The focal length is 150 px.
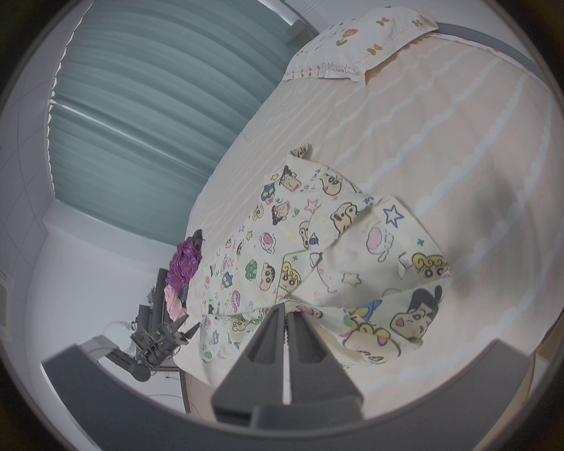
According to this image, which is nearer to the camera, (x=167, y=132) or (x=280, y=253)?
(x=280, y=253)

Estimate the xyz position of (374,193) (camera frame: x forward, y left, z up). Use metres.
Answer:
(0.182, -0.125, 0.043)

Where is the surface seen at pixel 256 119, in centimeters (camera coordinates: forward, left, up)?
(82.9, 15.4, 66.4)

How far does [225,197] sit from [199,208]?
0.62 meters

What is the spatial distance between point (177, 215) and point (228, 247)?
75.92 inches

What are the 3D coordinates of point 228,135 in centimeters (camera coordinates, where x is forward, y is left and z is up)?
(130.5, 51.1, 87.6)

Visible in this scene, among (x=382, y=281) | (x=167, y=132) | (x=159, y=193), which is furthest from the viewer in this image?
(x=159, y=193)

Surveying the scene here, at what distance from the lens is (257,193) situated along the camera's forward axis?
43.4cm

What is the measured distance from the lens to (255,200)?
42.2 centimetres

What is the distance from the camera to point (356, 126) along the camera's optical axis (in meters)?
0.23

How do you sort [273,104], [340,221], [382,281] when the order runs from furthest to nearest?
[273,104] → [340,221] → [382,281]

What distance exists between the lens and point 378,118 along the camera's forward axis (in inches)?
7.91

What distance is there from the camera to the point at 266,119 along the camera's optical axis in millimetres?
669

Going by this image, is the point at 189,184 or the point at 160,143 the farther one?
the point at 189,184

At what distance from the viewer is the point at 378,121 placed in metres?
0.20

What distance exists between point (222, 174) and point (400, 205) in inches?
38.23

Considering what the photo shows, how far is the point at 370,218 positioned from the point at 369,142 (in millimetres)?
131

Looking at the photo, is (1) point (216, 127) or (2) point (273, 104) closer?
(2) point (273, 104)

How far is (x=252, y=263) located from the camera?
0.34m

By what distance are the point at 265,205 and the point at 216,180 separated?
33.53 inches

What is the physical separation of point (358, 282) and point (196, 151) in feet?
5.66

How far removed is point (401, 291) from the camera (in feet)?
0.40

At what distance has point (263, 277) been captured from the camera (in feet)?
0.94
